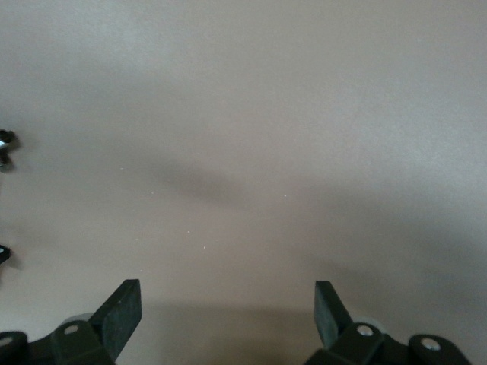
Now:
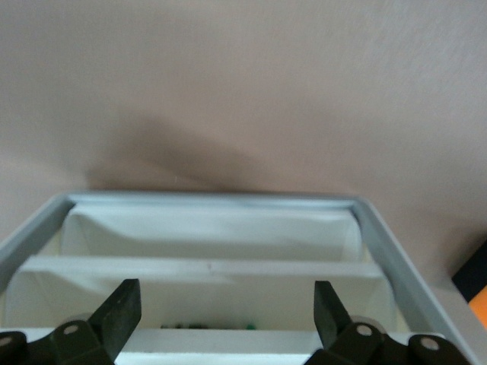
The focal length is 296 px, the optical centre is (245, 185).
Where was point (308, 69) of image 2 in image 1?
hidden
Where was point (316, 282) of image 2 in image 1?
on the gripper
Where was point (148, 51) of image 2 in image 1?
[230, 315]
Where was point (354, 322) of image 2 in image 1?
on the gripper
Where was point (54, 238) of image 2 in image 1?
out of view
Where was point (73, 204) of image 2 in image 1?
out of view
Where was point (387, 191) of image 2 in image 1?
out of view
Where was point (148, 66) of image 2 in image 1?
[229, 323]
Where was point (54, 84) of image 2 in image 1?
[167, 330]
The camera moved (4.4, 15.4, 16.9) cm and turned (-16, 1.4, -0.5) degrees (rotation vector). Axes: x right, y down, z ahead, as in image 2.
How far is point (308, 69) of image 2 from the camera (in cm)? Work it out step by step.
Match in image 1: hidden, so can't triangulate
Estimated depth: about 22.0 cm
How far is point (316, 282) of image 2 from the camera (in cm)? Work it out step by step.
Match in image 1: it moves with the camera, so can't triangulate
Estimated depth: about 14.9 cm
